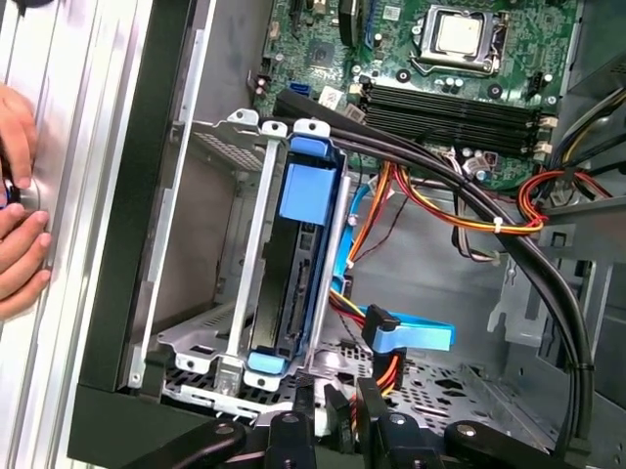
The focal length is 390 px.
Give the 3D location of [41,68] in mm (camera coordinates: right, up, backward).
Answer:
(-265, 166, -373)

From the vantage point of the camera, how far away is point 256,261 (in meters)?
0.191

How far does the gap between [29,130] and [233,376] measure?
329mm

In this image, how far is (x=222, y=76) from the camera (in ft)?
0.877

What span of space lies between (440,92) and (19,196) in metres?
0.386

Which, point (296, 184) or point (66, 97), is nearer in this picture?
point (296, 184)

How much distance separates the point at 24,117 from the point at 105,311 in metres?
0.291

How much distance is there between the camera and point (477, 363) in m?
0.325

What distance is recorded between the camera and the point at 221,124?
7.53 inches

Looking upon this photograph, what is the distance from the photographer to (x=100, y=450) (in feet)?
0.577

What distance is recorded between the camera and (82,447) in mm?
177

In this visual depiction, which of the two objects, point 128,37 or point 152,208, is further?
point 128,37

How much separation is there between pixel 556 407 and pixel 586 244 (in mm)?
102

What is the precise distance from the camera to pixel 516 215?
0.312 m

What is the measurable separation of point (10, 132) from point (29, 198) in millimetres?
63

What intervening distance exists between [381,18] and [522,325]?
26.7 cm

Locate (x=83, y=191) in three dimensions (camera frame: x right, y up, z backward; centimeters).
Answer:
(-22.0, 4.6, -36.8)

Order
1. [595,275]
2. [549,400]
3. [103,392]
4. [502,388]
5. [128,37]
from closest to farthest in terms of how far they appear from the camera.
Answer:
[103,392]
[595,275]
[549,400]
[502,388]
[128,37]

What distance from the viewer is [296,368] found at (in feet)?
0.633

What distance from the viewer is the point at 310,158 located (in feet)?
0.611

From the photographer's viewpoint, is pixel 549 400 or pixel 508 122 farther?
pixel 508 122

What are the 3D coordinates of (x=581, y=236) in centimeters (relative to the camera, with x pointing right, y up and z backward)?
(17.0, 0.1, -24.2)

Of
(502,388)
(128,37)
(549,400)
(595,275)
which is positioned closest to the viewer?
(595,275)
